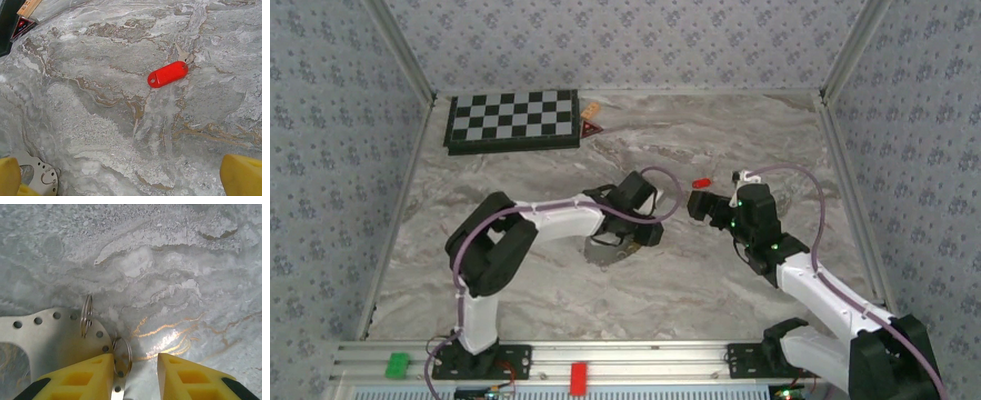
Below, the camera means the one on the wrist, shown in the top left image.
The red key seen at (167, 74) is how far from the camera? Round it. Tell me briefly. Answer: About 23 cm.
is the gripper right of the red key seen at (167, 74)
Return a boolean. Answer: false
